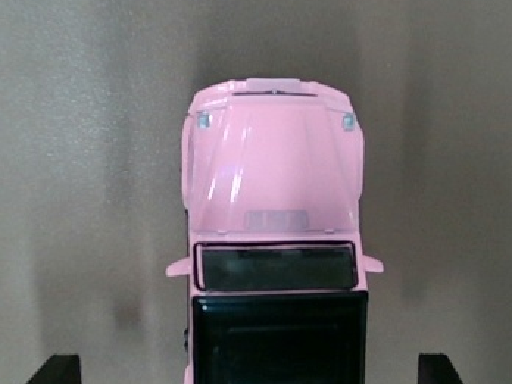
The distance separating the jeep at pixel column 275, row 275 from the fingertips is 4.0cm.
